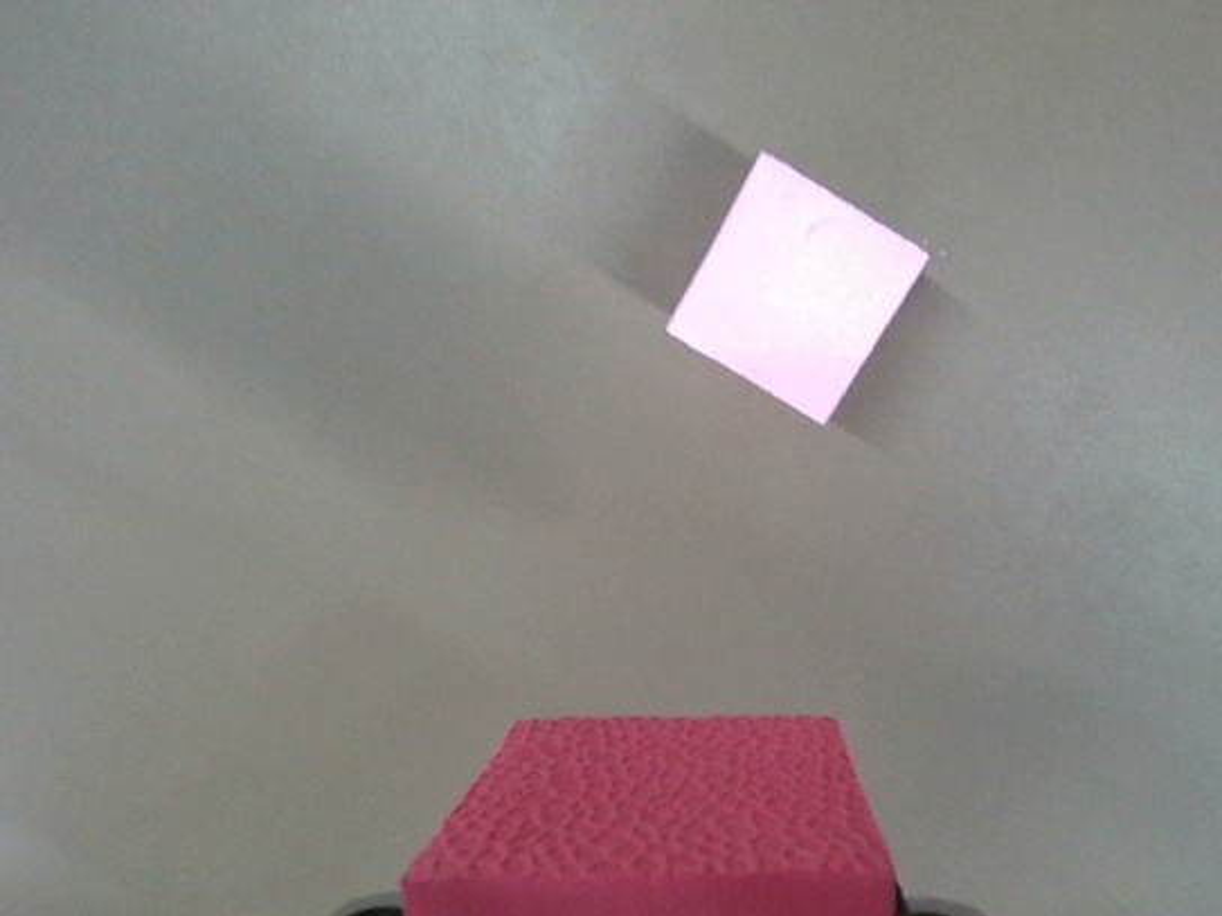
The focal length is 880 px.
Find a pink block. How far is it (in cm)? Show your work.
Position in the image: (653, 899)
Edge pixels: (406, 899), (894, 899)
Size in pixels = 894 - 406 = 488 px
Actual size: about 6.2 cm
Distance from the camera = focal length * actual size / size in pixels = 880 * 6.2 / 488 = 11.2 cm
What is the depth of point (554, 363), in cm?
34.3
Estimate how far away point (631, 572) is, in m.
0.371
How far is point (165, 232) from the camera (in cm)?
33.1
